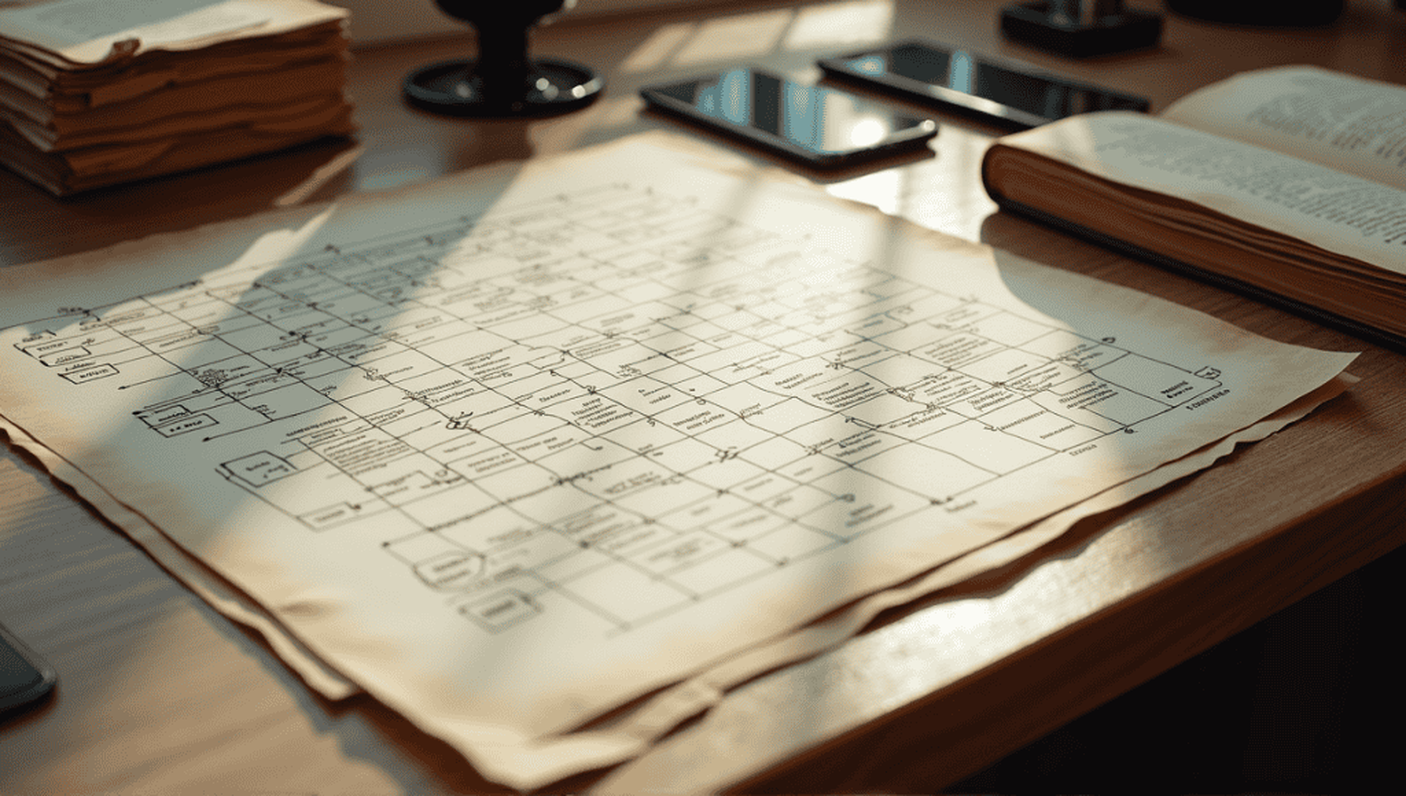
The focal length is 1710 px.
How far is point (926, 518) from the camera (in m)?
0.47
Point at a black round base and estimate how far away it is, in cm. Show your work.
Location: (478, 103)
Endpoints: (405, 91), (603, 88)
Size in pixels = sqrt((603 - 405)^2 + (91 - 88)^2) = 198 px
Real size: about 8.8 cm
Distance from the camera = focal length * real size / size in pixels = 1710 * 8.8 / 198 = 76.0 cm
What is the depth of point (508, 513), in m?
0.47
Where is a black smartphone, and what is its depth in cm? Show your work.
Location: (978, 83)
Endpoints: (820, 61), (1147, 111)
Size in pixels = sqrt((1147 - 820)^2 + (111 - 61)^2) = 331 px
Real size: about 14.9 cm
Distance from the camera = focal length * real size / size in pixels = 1710 * 14.9 / 331 = 77.0 cm
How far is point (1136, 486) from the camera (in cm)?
48.0
